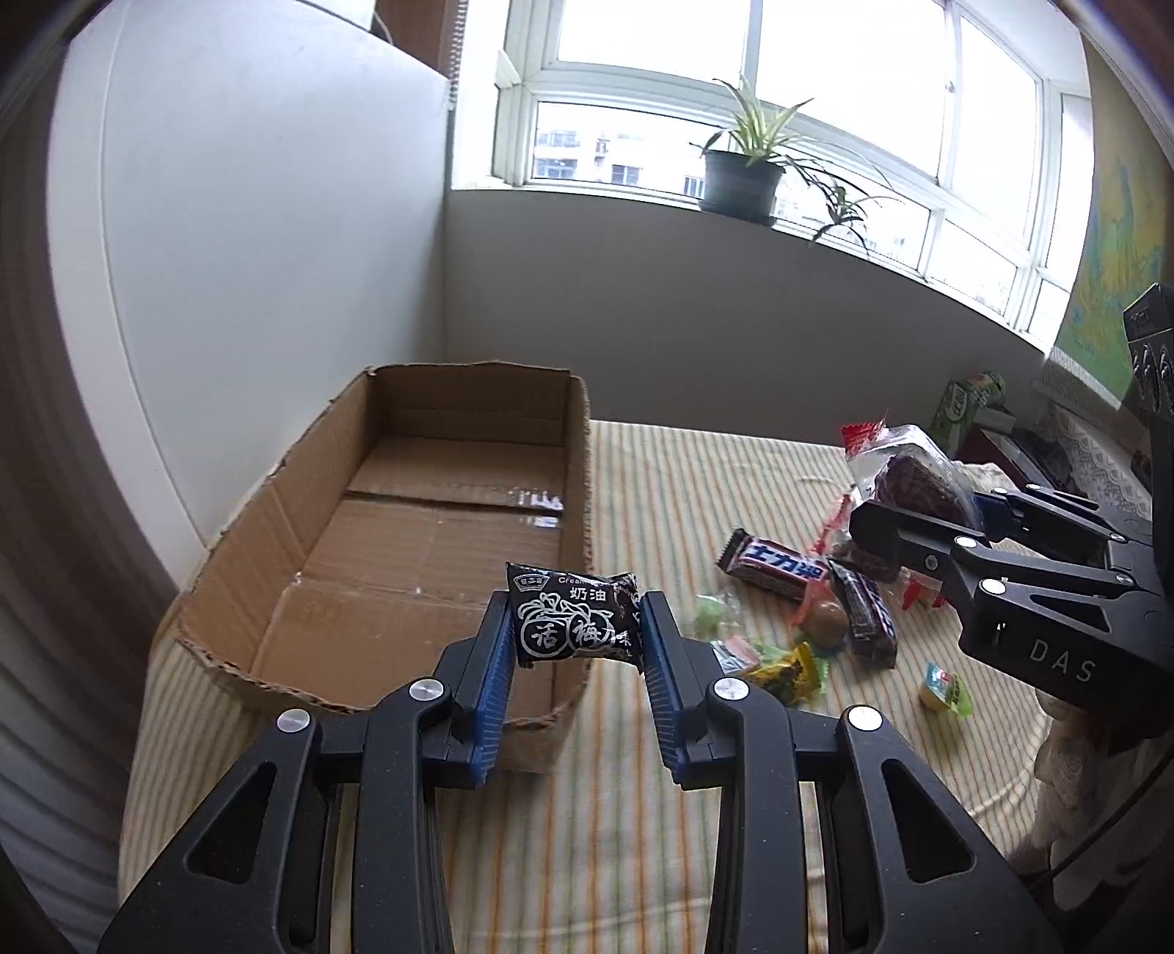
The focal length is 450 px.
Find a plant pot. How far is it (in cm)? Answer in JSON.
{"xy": [737, 188], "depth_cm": 59.7}
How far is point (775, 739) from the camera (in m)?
0.062
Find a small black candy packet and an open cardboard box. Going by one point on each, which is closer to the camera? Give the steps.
Small black candy packet: at (572, 624), depth: about 10.5 cm
Open cardboard box: at (315, 469), depth: about 24.5 cm
Comparison: 10.5 < 24.5
Answer: small black candy packet
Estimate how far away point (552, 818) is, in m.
0.146
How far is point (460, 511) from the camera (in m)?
0.283
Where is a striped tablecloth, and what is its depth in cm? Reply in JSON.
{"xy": [661, 476], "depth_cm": 33.7}
